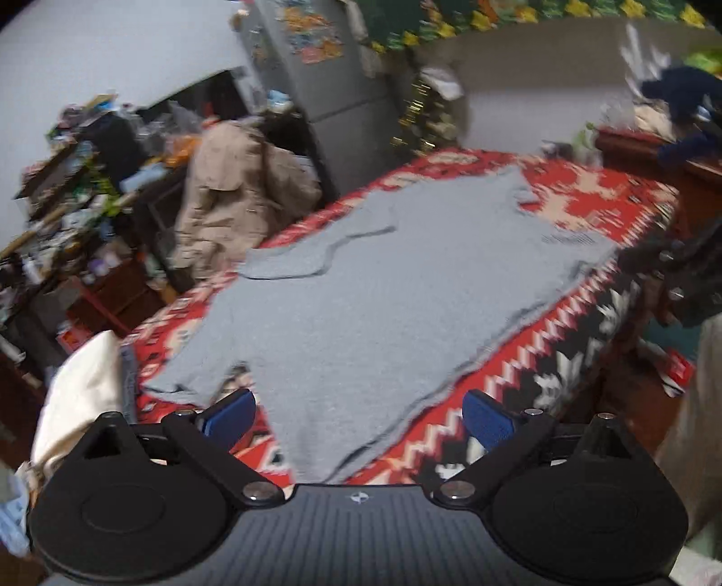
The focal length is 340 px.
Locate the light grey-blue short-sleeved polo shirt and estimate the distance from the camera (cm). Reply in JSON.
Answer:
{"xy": [384, 288], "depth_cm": 36.9}

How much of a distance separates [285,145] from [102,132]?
988 millimetres

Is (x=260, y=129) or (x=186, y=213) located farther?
(x=260, y=129)

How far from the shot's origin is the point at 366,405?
254mm

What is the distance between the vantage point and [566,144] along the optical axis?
977 millimetres

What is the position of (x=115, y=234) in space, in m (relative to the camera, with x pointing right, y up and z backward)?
(-1.267, 0.417, -1.368)

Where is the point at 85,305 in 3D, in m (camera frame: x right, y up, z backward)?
(-1.469, 0.047, -1.355)

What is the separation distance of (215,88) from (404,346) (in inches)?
81.87

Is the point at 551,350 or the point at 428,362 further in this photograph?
the point at 428,362

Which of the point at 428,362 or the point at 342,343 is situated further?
the point at 342,343

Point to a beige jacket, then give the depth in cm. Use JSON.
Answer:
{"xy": [235, 189], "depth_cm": 96.2}

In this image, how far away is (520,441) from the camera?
0.078m

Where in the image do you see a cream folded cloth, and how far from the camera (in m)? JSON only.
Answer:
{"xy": [81, 388], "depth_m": 0.301}

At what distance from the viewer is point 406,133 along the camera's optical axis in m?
1.496

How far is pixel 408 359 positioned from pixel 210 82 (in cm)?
210.4

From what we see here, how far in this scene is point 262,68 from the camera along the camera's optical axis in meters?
1.468

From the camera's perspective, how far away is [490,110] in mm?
1202

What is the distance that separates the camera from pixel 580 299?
25.5 centimetres

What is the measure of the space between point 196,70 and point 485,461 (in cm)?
228.4

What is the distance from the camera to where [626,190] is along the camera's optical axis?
1.148 ft
